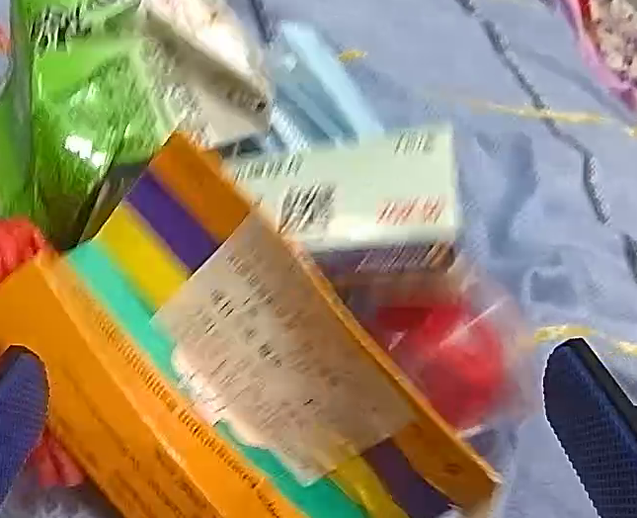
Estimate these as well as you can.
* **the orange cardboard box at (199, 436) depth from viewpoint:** 4.9 inches
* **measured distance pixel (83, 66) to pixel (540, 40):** 12.6 inches
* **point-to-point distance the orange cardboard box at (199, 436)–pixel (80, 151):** 3.0 inches
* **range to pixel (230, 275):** 5.1 inches
